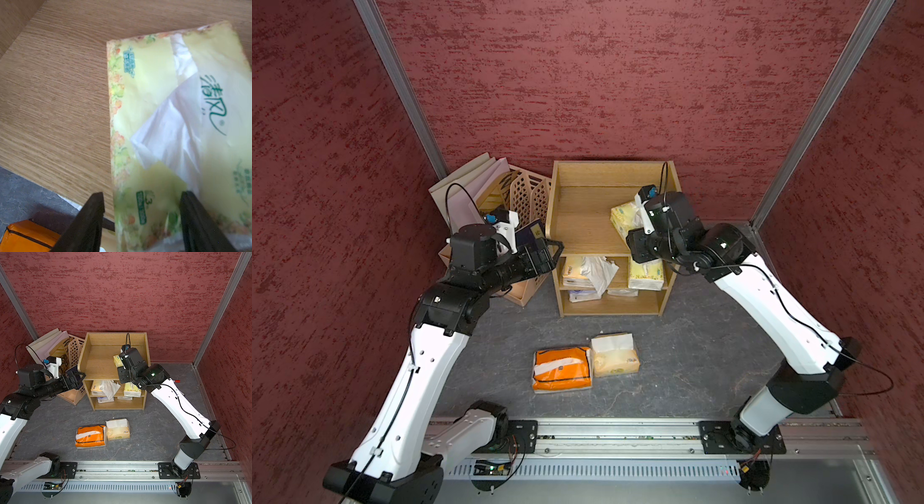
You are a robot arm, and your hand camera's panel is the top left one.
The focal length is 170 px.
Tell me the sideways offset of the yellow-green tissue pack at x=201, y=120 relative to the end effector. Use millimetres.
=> 38 to the right
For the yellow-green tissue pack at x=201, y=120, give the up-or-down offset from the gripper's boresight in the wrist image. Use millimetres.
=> 34 up
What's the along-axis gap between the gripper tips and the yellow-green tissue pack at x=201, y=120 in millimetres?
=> 27
